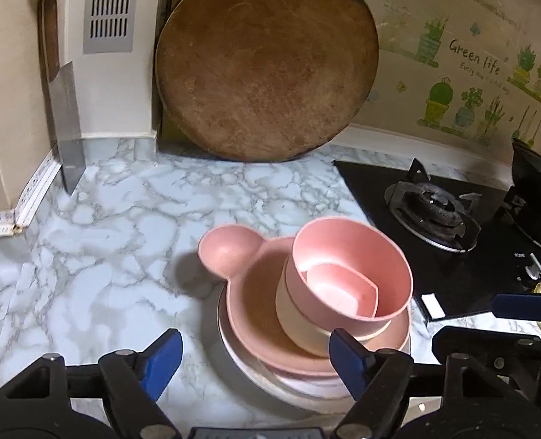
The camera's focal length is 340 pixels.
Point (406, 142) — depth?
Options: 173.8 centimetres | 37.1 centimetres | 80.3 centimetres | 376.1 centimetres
80.3 centimetres
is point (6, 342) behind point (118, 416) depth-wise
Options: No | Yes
Yes
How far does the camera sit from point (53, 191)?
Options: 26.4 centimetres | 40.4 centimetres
40.4 centimetres
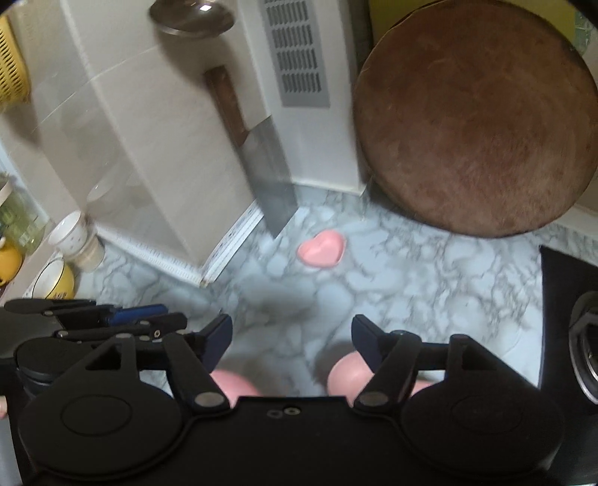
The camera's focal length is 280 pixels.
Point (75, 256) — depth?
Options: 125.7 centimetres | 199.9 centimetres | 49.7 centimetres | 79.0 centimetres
49.7 centimetres
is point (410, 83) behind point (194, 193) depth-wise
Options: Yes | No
No
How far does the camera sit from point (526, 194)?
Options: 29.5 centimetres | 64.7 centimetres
29.5 centimetres
